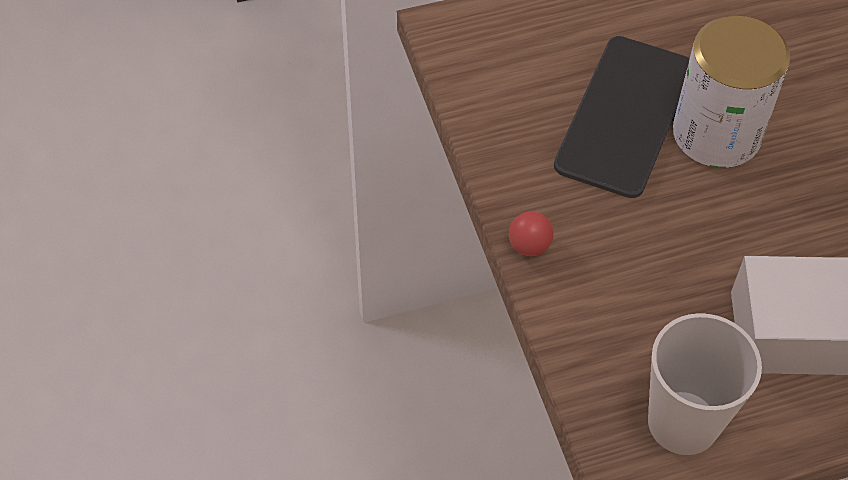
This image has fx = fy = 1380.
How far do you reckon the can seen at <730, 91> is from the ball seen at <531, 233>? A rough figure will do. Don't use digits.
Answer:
Nineteen centimetres
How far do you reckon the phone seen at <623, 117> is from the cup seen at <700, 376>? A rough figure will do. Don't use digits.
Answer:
Twenty-six centimetres
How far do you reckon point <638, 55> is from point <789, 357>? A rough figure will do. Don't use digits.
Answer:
Thirty-two centimetres
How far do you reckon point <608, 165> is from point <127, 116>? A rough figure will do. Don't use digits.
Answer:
One hundred twenty-five centimetres
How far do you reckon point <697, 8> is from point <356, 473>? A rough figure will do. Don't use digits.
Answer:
Eighty-nine centimetres
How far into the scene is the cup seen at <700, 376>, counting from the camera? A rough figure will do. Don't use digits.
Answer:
One hundred centimetres
